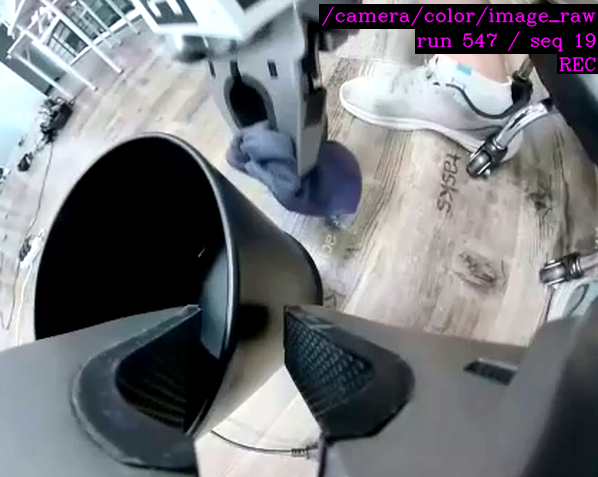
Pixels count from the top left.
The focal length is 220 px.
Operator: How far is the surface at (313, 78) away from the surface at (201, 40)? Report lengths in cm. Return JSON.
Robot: {"answer_cm": 7.3}
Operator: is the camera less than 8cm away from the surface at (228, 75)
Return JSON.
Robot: {"answer": false}
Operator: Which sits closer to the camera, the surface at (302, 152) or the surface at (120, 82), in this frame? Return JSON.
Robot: {"answer": "surface at (302, 152)"}
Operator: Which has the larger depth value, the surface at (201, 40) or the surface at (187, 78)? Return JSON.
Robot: {"answer": "surface at (187, 78)"}
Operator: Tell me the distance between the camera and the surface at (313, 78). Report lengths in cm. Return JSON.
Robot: {"answer_cm": 11.5}
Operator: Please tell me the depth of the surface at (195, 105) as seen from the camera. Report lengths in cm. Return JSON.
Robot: {"answer_cm": 48.8}
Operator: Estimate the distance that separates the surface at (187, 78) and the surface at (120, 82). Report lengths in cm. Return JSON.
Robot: {"answer_cm": 68.2}
